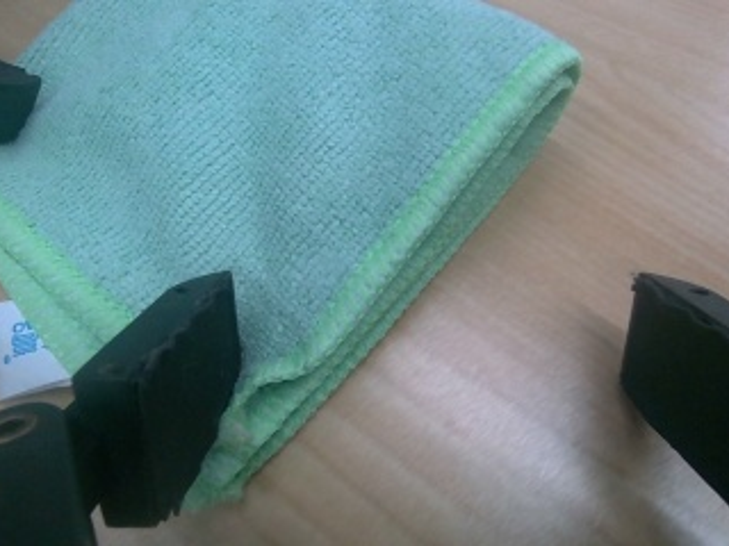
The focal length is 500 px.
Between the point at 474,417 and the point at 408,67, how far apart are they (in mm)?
69

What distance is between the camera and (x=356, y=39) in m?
0.098

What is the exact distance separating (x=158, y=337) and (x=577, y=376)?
7.9 centimetres

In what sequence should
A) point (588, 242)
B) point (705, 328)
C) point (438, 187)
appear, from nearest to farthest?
1. point (705, 328)
2. point (438, 187)
3. point (588, 242)

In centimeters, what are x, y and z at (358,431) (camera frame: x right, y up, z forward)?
(-0.1, -3.1, 9.8)

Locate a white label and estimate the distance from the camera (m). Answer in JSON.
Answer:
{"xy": [14, 346], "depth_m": 0.112}

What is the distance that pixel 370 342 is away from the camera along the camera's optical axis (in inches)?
4.04

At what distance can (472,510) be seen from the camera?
9.0 cm

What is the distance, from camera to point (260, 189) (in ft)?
0.314

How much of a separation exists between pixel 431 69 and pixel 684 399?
0.070 metres

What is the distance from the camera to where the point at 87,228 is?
0.106 m

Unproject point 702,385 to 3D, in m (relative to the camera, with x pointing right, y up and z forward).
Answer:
(0.049, -0.016, 0.068)

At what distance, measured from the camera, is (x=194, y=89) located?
0.344ft

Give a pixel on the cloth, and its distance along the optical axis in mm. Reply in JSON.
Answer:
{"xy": [283, 149], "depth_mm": 96}

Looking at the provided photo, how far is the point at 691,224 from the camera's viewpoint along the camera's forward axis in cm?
11.3

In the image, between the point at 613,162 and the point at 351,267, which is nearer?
the point at 351,267

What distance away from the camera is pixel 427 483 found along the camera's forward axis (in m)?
0.093

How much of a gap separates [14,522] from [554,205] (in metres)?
0.113
